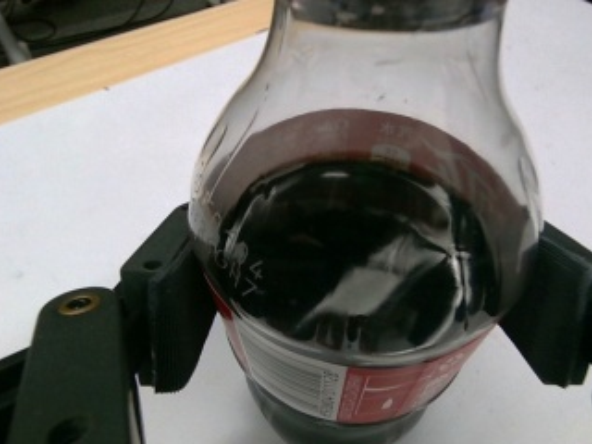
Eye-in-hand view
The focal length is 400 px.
Q: Are the camera and the cola bottle at <363, 230> separated by more than 200mm?
A: No B: Yes
A: A
Q: I'd like the distance from the camera to the spot at <424, 385>.
A: 262mm B: 138mm C: 73mm D: 38mm
A: C
Q: Which object has the greater depth, the spot at <30, 23> or the spot at <402, 352>?
A: the spot at <402, 352> B: the spot at <30, 23>
A: B
Q: For the spot at <380, 206> and the spot at <248, 409>, whose distance to the camera is larger?
A: the spot at <380, 206> B: the spot at <248, 409>
A: B
